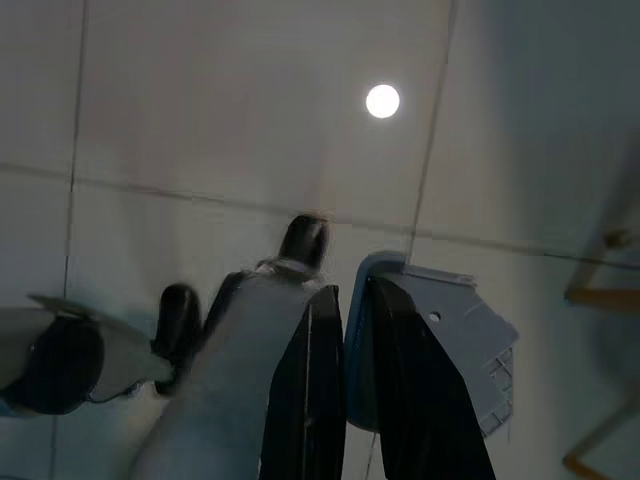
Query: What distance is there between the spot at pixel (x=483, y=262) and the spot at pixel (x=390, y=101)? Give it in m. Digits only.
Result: 0.301
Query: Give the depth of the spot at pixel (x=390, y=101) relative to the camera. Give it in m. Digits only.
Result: 0.651
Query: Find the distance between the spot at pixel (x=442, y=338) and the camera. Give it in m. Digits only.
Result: 0.106
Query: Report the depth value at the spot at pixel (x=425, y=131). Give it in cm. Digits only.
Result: 65.1
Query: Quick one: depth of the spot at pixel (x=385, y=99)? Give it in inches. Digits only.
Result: 25.6
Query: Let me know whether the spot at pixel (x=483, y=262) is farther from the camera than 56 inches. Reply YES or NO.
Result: NO
